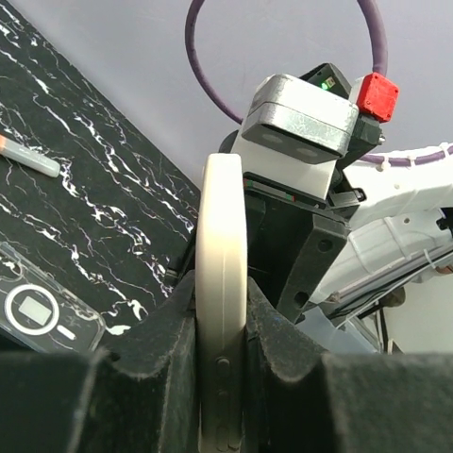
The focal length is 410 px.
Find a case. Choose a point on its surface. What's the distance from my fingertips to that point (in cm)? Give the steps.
Where the fingertips would meet: pixel (220, 279), depth ≈ 14.9 cm
Case: pixel (2, 285), depth ≈ 40.6 cm
Ahead = object depth - fingertip depth = 40.6 - 14.9 = 25.7 cm
Right of the fingertips ≈ -22.2 cm
Down from the fingertips ≈ 3.7 cm
Distance = √(ahead² + right² + down²) = √(25.7² + (-22.2)² + 3.7²) = 34.2 cm
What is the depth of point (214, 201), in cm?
10.9
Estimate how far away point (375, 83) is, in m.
0.190
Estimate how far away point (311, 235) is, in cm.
20.8
